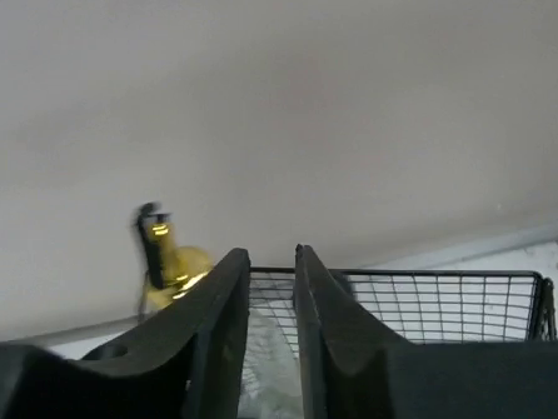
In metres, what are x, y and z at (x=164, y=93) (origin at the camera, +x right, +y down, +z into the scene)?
(-0.099, -0.101, 0.427)

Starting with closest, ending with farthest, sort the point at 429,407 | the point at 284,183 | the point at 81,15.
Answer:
1. the point at 429,407
2. the point at 81,15
3. the point at 284,183

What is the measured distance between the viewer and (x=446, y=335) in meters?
0.502

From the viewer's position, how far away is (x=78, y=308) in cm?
62.3

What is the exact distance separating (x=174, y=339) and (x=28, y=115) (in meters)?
0.420

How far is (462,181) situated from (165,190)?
0.308 m

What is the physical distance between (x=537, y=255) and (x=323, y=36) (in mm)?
339

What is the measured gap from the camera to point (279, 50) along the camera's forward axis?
406 mm

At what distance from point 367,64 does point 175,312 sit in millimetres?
365

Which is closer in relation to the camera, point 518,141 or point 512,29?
point 512,29

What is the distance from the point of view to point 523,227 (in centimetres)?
56.7

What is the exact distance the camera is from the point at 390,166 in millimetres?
498

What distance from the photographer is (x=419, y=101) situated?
1.465 feet

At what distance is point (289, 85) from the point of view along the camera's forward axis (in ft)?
1.405

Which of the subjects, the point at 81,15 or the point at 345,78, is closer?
the point at 81,15

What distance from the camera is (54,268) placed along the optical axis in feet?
1.872

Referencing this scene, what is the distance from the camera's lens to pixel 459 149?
0.487m

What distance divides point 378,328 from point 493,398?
0.056 m

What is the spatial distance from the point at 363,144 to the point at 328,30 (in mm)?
123

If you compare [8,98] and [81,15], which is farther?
[8,98]

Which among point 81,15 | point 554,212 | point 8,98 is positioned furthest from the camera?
point 554,212

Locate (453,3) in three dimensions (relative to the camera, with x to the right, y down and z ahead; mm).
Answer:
(140, -165, 385)

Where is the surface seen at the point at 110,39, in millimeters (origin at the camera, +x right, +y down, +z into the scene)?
(-134, -136, 391)
